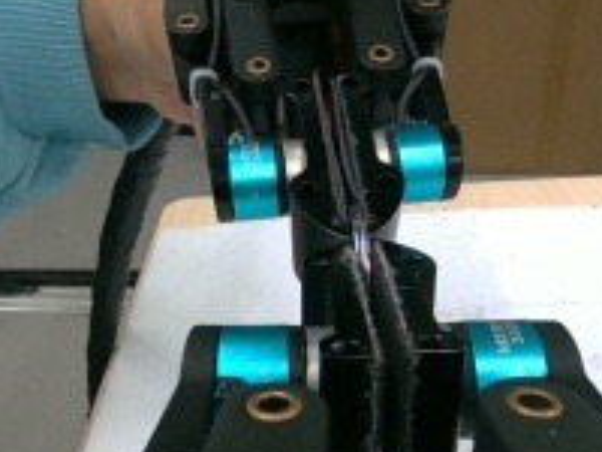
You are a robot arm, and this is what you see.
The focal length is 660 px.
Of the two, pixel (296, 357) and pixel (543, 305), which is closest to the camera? Pixel (296, 357)
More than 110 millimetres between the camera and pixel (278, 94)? Yes
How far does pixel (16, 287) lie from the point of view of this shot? 1972 millimetres
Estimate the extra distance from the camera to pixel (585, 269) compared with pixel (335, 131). 337 millimetres
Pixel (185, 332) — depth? 459 millimetres
